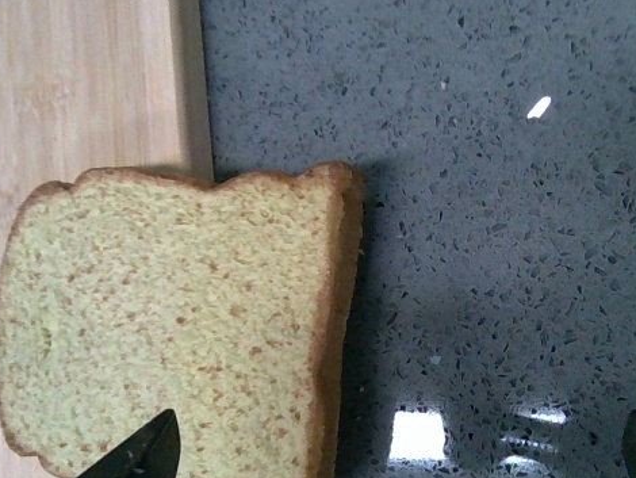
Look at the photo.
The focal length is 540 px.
- i need the depth for the bamboo cutting board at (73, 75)
Use a full sentence.
- Seen from the camera, the bamboo cutting board lies at a depth of 8.2 in.
- In the gripper's own frame, what is the left/right and up/down move toward the bamboo cutting board? Use a full sentence.
- The planar move that aligns the end effector with the bamboo cutting board is 4.5 in left and 1.7 in up.
